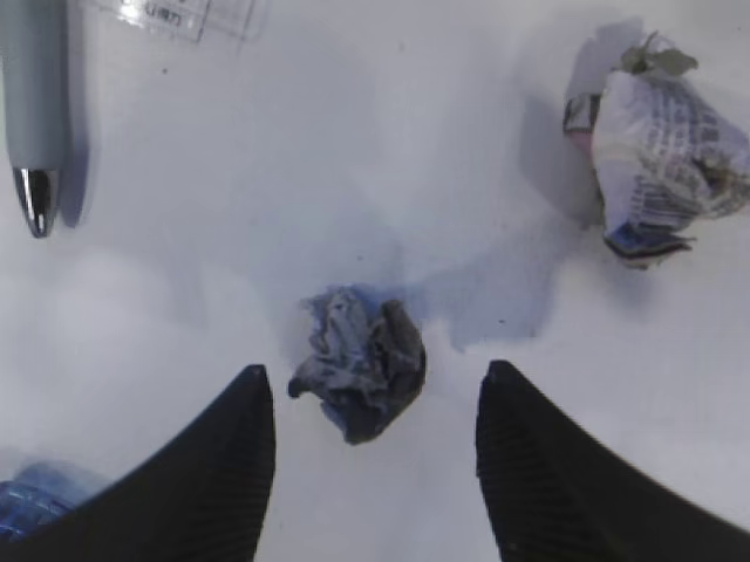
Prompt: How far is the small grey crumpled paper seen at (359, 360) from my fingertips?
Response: Approximately 0.5 centimeters.

